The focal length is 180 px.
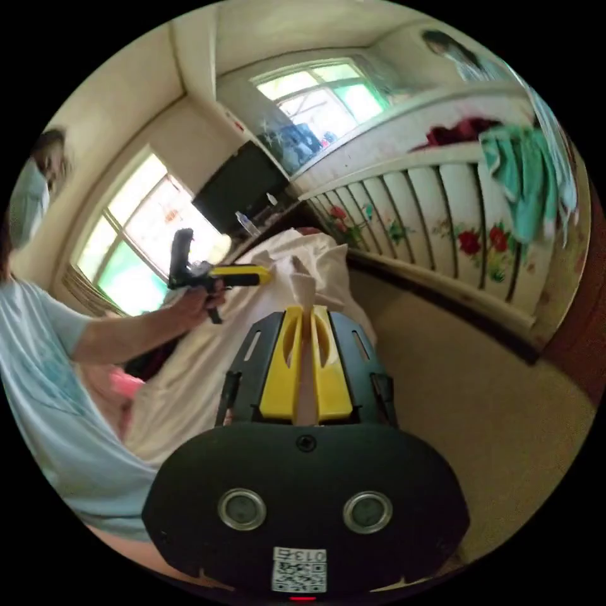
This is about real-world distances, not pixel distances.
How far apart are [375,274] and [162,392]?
1610 millimetres

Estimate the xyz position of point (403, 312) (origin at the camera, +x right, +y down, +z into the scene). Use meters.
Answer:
(0.658, 0.037, 1.054)

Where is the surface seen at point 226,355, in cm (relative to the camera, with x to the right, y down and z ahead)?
(-17.7, 11.1, 36.6)

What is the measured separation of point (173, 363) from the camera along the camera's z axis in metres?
0.576

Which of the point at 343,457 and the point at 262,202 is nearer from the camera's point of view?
the point at 343,457

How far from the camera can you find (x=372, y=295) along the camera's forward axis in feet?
4.360

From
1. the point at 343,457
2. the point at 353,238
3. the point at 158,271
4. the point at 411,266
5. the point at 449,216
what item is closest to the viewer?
the point at 343,457

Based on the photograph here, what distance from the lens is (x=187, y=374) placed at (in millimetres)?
423

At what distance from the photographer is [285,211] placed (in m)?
1.288

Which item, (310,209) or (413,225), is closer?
(413,225)

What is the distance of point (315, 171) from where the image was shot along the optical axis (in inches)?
37.27

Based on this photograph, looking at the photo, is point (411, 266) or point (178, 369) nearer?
point (178, 369)

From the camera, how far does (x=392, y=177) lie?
50.0 cm

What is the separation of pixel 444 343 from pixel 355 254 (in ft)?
2.927

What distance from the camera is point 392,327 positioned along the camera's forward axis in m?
1.039

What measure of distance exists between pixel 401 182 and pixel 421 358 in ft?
2.750

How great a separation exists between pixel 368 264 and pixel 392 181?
0.819 m

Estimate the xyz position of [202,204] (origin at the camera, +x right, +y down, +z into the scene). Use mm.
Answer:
(-981, -983, 1368)

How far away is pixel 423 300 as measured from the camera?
1.005 metres

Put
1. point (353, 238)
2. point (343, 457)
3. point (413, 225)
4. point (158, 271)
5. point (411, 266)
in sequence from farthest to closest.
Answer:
1. point (158, 271)
2. point (353, 238)
3. point (411, 266)
4. point (413, 225)
5. point (343, 457)

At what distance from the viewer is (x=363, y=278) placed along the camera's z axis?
1.533m

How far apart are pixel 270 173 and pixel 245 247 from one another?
0.712 metres

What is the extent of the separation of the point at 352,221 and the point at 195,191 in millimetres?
1513
